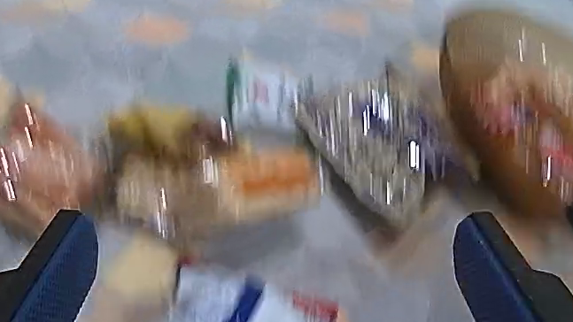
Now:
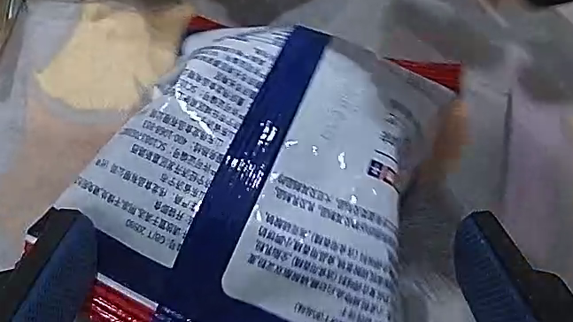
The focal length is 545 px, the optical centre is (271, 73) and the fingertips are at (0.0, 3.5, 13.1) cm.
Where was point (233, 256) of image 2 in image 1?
out of view
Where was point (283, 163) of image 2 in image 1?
out of view
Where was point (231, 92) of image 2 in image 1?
[216, 315]
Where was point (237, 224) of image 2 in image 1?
out of view
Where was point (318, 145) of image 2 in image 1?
out of view
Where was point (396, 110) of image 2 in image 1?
out of view
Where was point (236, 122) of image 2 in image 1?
out of view
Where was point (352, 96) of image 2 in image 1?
out of view
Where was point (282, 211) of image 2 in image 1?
out of view
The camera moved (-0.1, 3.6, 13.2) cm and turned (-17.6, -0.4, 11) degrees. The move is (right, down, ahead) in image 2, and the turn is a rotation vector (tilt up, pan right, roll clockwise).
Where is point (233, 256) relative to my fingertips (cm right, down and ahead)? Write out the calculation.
Match in image 1: out of view, so can't triangulate
Depth ≈ 11.2 cm
Right of the camera = (x - centre x) * depth / focal length = (233 - 271) * 11.2 / 545 = -0.8 cm
Down from the camera = (y - centre y) * depth / focal length = (256 - 73) * 11.2 / 545 = 3.8 cm
Offset = (right, down, depth) - fingertips = (-0.8, 3.8, 11.2) - (0.0, 3.5, 13.1) = (-0.8, 0.3, -1.9) cm
Would the fingertips close on that exact spot? yes
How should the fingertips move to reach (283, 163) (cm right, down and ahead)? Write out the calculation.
Match in image 1: out of view, so can't triangulate
Depth ≈ 12.1 cm
Right of the camera = (x - centre x) * depth / focal length = (283 - 271) * 12.1 / 545 = 0.3 cm
Down from the camera = (y - centre y) * depth / focal length = (163 - 73) * 12.1 / 545 = 2.0 cm
Offset = (right, down, depth) - fingertips = (0.3, 2.0, 12.1) - (0.0, 3.5, 13.1) = (0.3, -1.5, -1.0) cm
Would the fingertips close on that exact spot? maybe
